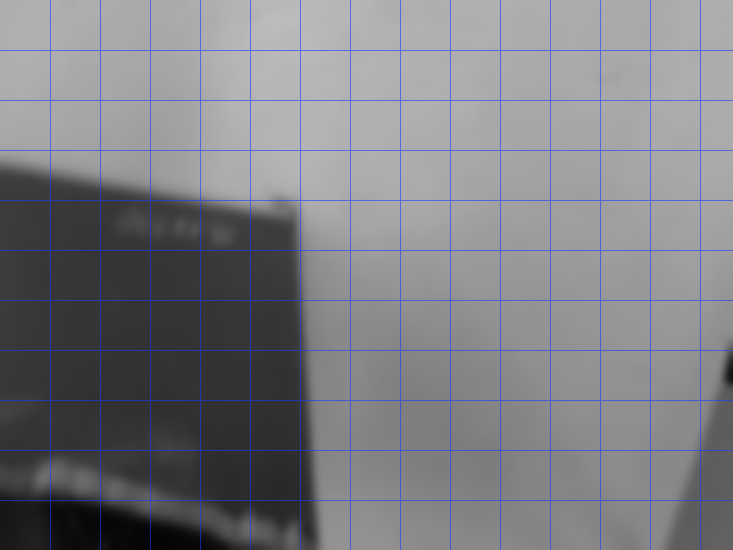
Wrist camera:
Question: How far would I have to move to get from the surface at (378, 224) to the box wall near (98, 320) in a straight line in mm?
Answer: 122 millimeters

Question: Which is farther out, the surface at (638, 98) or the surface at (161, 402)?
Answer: the surface at (638, 98)

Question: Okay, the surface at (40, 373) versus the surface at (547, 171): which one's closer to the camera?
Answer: the surface at (40, 373)

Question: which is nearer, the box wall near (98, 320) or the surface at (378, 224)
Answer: the box wall near (98, 320)

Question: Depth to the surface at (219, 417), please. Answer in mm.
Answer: 202 millimeters

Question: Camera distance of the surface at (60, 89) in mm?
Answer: 305 millimeters

